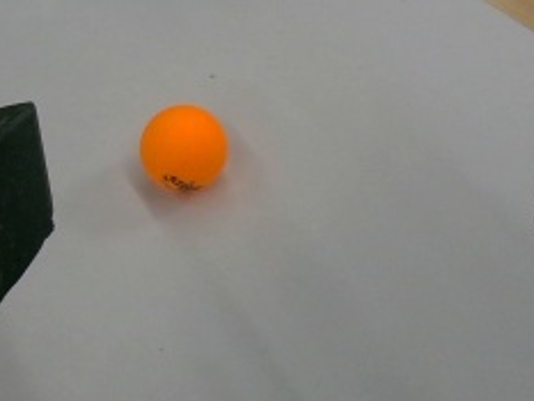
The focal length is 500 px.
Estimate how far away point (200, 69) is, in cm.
29.1
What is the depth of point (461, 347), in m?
0.196
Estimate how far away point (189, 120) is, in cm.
21.8
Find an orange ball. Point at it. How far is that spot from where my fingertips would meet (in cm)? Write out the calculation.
Where the fingertips would meet: at (297, 157), depth ≈ 11.2 cm
Orange ball: at (184, 150), depth ≈ 21.2 cm
Forward = object depth - fingertip depth = 21.2 - 11.2 = 10.0 cm
Right of the fingertips ≈ -4.0 cm
Down from the fingertips ≈ 0.3 cm
Distance = sqrt(forward^2 + right^2 + down^2) = sqrt(10.0^2 + (-4.0)^2 + 0.3^2) = 10.8 cm
